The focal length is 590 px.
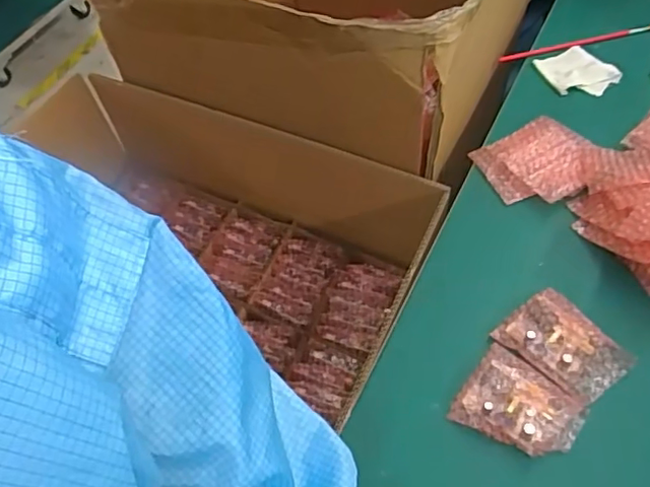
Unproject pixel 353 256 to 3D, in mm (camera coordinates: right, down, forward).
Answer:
(50, 22, 1010)

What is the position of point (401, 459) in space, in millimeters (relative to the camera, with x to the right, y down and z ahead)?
(80, 226, 614)

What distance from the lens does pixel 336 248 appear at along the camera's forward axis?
1.02m

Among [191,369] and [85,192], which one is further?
[191,369]

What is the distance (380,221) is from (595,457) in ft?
1.56

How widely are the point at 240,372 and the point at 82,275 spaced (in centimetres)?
12.3

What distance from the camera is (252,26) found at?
74.5 cm

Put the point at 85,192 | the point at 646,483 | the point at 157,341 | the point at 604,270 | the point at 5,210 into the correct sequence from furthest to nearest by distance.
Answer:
the point at 604,270 > the point at 646,483 > the point at 157,341 > the point at 85,192 > the point at 5,210

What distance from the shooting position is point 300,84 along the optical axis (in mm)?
790

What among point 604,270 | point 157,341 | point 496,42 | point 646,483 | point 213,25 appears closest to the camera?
point 157,341

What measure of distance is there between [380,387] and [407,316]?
100mm

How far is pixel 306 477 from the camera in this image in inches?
17.65

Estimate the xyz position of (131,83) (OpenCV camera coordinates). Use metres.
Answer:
(-0.320, -0.265, 0.969)

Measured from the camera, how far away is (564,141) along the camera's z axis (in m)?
0.80

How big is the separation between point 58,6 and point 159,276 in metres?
2.64

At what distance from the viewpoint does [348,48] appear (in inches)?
27.14

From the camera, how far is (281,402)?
473 mm

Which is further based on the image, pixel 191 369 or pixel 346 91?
pixel 346 91

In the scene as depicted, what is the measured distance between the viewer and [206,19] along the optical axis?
0.77m

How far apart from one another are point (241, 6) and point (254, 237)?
431mm

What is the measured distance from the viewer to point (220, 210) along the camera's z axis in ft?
3.57

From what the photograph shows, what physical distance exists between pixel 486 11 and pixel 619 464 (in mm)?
573
